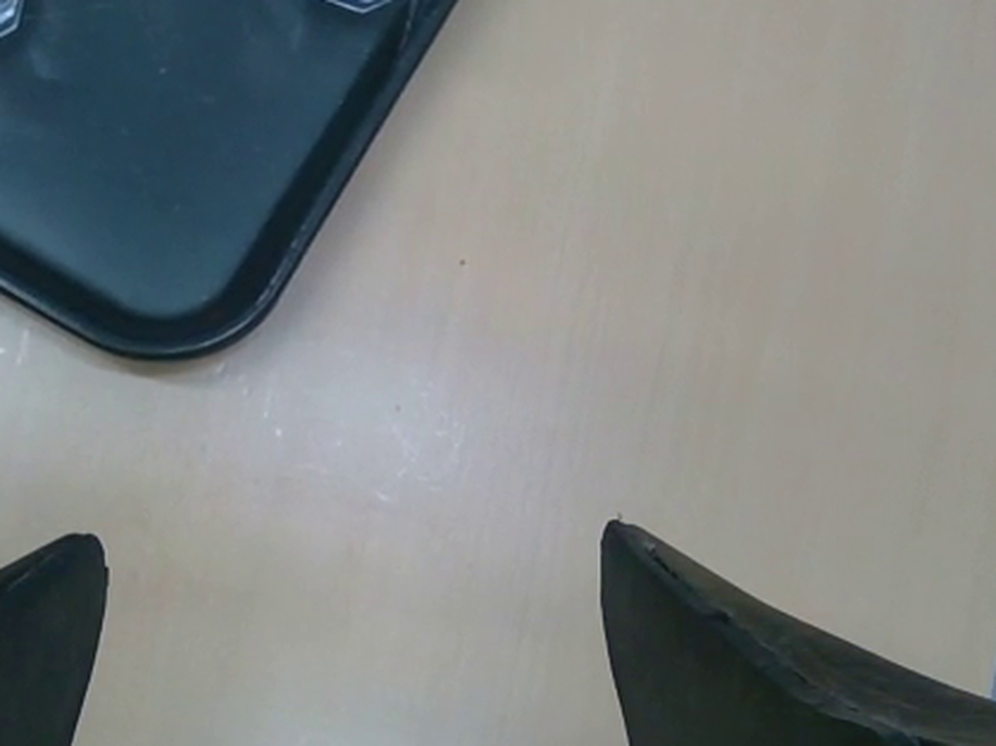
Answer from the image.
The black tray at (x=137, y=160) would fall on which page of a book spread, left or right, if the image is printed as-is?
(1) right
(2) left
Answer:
(2) left
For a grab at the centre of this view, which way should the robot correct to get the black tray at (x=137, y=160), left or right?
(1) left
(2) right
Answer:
(1) left
